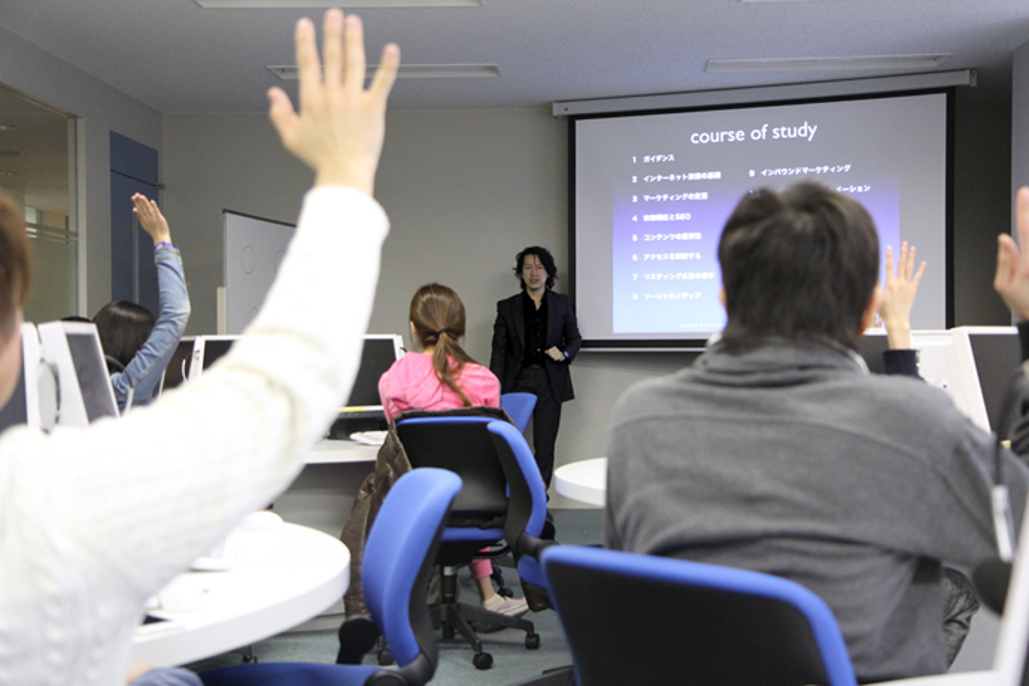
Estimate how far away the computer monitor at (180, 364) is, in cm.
367.6
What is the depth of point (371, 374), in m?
3.535
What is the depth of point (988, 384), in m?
2.432
